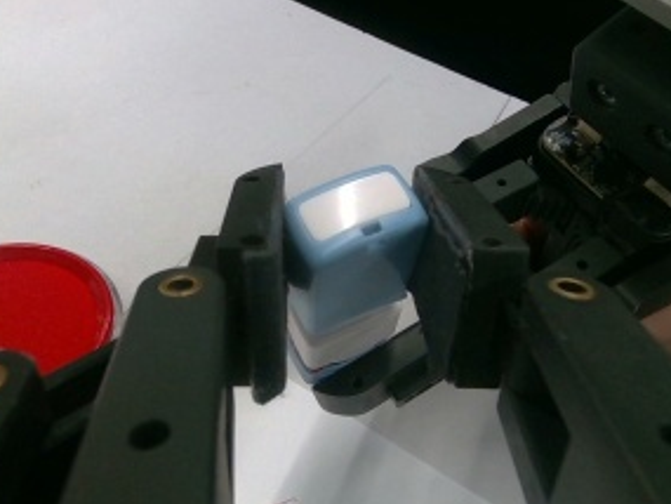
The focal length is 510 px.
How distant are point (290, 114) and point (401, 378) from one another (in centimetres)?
25.6

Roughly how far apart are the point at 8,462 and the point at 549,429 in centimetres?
6.8

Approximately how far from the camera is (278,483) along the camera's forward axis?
18.2 centimetres

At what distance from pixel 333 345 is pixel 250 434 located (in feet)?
0.320

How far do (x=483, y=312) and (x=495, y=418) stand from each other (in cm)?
16.1

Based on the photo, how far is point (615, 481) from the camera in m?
0.050

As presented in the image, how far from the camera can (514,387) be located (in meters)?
0.079

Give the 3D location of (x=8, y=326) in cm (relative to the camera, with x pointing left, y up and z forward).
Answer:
(12.2, -2.8, 18.3)

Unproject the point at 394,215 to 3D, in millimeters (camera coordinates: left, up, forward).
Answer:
(-11, 7, 93)

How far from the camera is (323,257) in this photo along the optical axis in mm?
91

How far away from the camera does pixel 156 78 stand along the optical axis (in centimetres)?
34.2

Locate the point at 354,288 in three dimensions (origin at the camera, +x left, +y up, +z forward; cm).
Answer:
(-0.4, -0.7, 10.1)

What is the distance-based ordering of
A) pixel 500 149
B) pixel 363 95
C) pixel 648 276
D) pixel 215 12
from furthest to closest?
pixel 215 12 → pixel 363 95 → pixel 500 149 → pixel 648 276

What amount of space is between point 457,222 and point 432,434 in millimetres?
148

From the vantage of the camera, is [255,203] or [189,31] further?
[189,31]

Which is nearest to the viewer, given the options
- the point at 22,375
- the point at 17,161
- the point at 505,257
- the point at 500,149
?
the point at 22,375

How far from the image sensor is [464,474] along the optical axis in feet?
0.667

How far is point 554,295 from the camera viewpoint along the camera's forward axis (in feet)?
0.240

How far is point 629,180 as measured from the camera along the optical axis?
5.71 inches

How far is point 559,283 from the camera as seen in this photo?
77 mm

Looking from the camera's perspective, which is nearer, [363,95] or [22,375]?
[22,375]

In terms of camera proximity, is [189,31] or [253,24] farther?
[253,24]

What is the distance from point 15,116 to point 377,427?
258 mm
